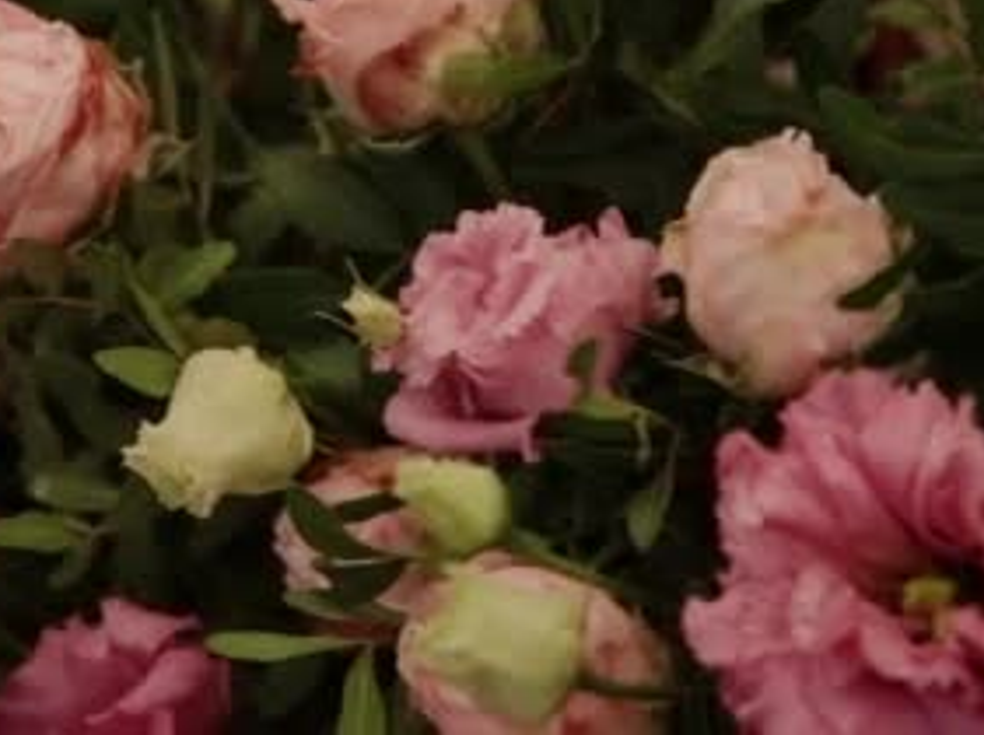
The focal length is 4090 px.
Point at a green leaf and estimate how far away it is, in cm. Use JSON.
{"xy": [271, 645], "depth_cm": 65.4}
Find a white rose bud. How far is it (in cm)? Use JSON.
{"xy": [779, 264], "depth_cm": 63.8}
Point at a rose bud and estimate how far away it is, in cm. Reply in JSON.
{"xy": [414, 19], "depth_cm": 68.5}
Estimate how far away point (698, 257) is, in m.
0.642
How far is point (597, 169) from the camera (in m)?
0.708
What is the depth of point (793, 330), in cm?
63.8
